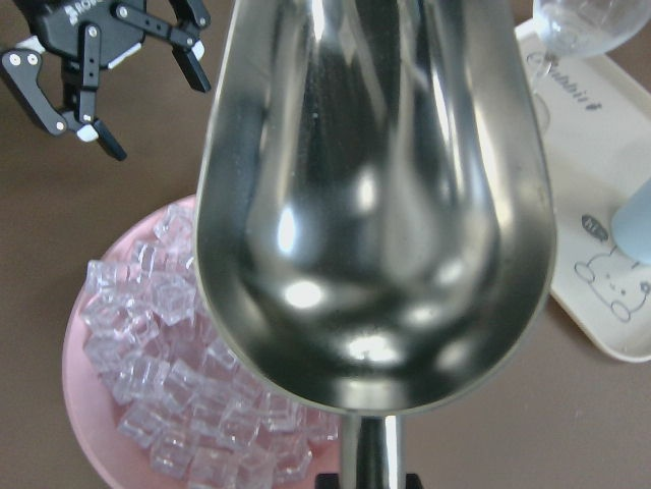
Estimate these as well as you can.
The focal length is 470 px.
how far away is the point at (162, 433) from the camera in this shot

About 28.7 cm from the camera.

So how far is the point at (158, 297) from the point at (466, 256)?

21.6 cm or so.

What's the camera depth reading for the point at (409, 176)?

It's about 15.0 cm away.

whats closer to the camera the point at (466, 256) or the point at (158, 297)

That's the point at (466, 256).

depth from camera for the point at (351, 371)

I'd estimate 13.4 cm.

